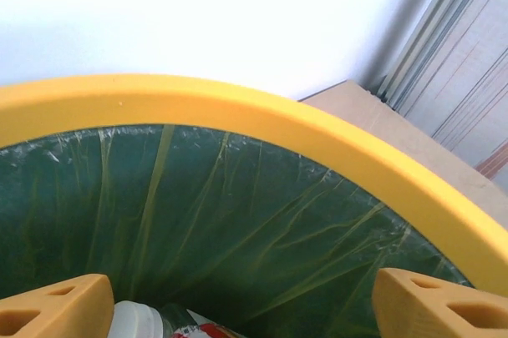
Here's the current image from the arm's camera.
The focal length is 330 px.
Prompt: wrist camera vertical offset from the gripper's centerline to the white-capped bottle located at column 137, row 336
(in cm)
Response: Down by 6.8 centimeters

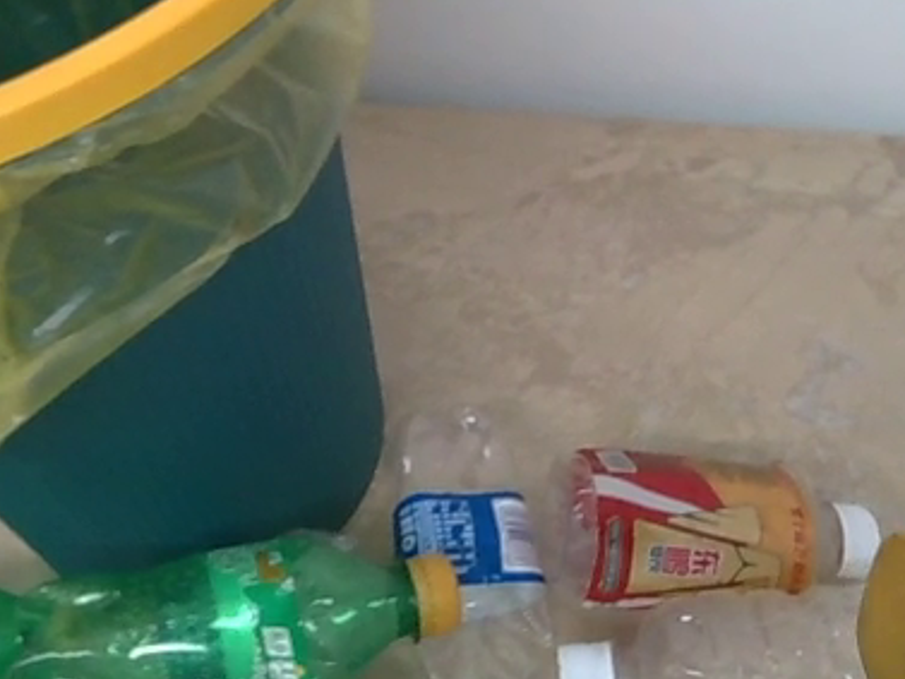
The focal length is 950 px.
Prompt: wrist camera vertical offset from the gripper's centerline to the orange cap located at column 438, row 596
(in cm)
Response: Down by 20.7 centimeters

